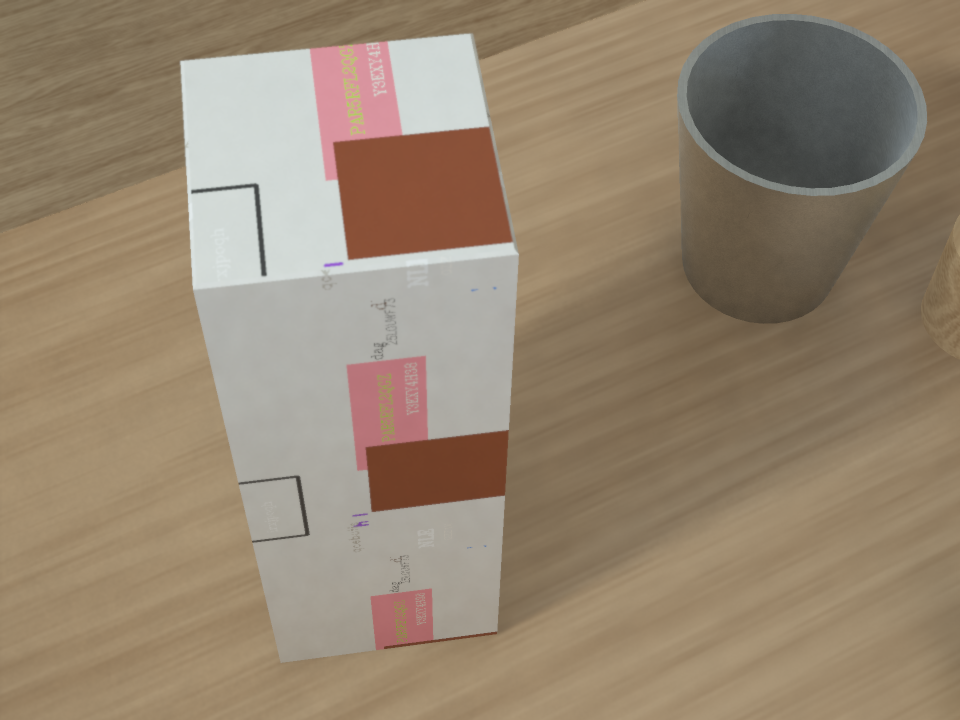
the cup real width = 7.4cm
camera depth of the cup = 53.8cm
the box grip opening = 6.6cm
